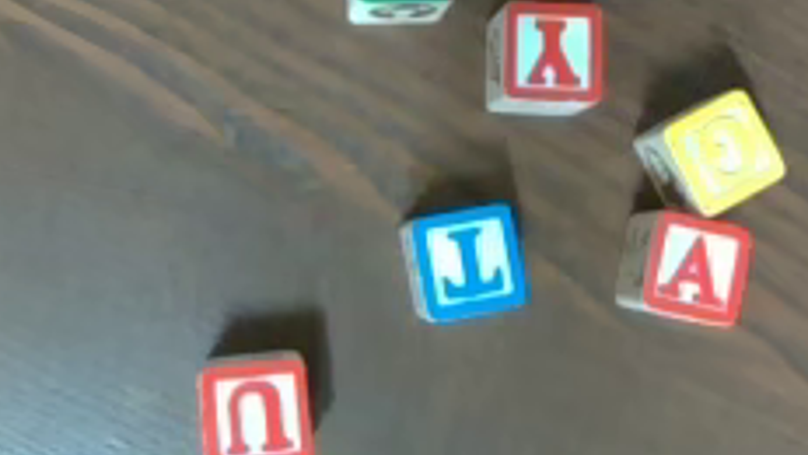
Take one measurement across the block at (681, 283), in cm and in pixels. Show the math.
Real span ≈ 3.1 cm
Edges: (674, 321), (695, 218)
Apparent span = √((695 - 674)² + (321 - 218)²) = 105 px
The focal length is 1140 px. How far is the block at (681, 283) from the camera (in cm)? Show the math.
Depth = focal length × real span / apparent span = 1140 × 3.1 / 105 = 33.7 cm
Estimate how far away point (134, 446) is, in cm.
34.5
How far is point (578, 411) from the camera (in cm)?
36.2
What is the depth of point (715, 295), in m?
0.340
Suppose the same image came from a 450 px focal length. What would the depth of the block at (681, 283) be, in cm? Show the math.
Depth = focal length × real span / apparent span = 450 × 3.1 / 105 = 13.3 cm
